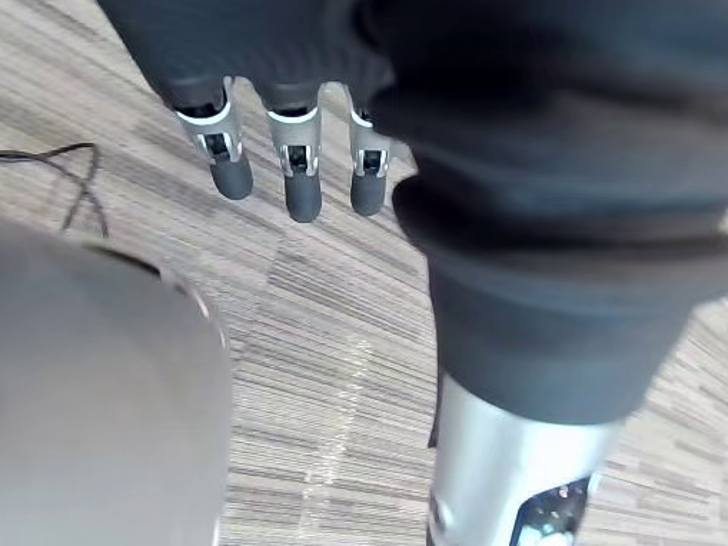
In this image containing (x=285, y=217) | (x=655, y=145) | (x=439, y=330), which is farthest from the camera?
(x=285, y=217)

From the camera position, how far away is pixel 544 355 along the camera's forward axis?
0.063 m

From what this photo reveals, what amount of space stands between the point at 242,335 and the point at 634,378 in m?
0.557

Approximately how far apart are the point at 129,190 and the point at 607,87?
55.3 centimetres

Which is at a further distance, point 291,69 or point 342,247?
point 342,247

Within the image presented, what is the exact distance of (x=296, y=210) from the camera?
0.214m

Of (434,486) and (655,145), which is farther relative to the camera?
(434,486)

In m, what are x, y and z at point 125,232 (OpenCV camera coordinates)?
(-0.280, -0.047, 0.498)

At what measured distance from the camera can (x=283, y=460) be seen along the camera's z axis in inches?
23.89

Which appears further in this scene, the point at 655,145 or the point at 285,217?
the point at 285,217

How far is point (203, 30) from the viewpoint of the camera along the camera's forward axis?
7.9 centimetres

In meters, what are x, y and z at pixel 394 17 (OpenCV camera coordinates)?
(0.004, -0.036, 0.060)

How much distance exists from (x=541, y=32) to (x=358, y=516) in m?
0.744

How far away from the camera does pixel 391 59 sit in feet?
0.218

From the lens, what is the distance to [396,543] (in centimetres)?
71.2

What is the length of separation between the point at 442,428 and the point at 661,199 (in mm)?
56

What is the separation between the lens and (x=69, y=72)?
1.552 ft

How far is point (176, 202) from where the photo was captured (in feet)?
1.747

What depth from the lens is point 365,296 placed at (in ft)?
2.273

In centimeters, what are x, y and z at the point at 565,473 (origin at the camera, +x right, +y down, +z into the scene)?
(3.2, 3.2, 7.0)

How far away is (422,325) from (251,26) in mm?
705

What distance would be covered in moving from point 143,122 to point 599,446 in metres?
0.576

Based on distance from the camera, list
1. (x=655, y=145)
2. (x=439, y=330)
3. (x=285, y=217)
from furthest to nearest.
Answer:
(x=285, y=217), (x=439, y=330), (x=655, y=145)
